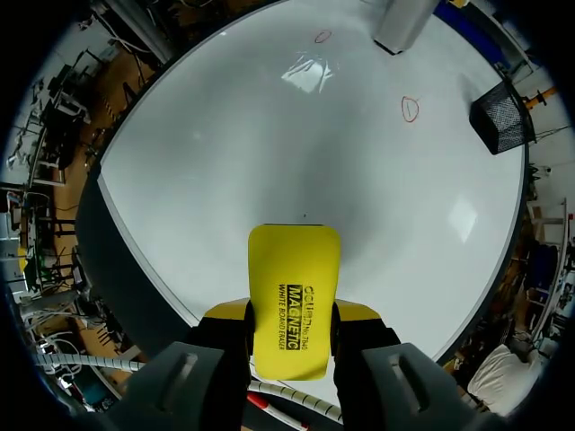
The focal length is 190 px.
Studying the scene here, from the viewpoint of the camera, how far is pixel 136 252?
0.565 ft

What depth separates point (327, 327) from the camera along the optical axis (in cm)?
9.0

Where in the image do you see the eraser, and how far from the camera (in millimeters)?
(296, 301), 90 millimeters

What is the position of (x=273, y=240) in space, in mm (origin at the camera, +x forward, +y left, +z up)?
(92, 9, -10)

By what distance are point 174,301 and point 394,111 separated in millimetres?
322

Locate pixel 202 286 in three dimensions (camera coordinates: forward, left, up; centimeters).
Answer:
(16.8, 9.0, -6.8)

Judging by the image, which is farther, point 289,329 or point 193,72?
point 193,72

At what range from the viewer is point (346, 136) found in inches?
6.40

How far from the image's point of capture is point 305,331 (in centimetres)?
9.0

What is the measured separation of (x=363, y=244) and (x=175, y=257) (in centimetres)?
18.7

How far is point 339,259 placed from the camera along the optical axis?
0.320ft

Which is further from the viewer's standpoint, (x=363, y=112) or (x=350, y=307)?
(x=363, y=112)

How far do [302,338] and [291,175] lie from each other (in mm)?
128

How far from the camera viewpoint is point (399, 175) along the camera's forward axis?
160 mm

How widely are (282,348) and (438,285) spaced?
0.596 feet

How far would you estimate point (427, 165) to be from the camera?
0.518 ft

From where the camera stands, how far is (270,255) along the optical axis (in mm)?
91
